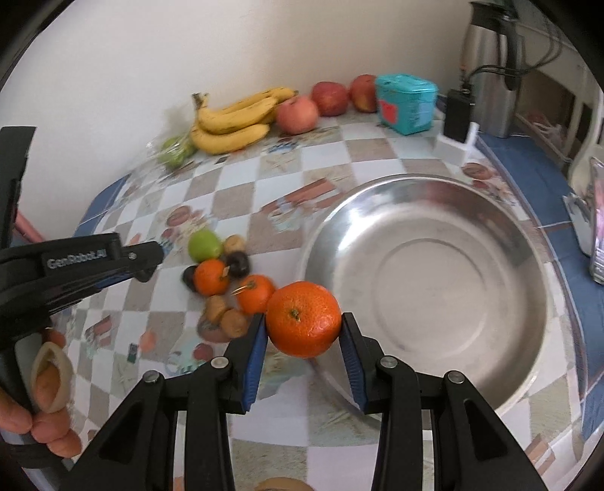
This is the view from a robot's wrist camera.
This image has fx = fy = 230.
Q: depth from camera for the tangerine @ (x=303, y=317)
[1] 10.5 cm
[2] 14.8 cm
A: 1
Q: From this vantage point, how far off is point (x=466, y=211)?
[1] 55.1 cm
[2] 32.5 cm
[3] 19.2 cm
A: 3
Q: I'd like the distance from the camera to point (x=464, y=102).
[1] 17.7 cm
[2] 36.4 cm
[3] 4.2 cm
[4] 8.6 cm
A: 1
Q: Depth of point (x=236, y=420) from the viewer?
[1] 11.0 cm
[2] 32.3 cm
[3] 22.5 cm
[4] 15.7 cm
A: 4
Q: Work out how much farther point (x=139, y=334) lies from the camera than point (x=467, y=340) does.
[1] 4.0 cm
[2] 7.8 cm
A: 2
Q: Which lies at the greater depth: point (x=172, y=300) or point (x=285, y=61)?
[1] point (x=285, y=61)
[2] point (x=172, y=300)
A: 1
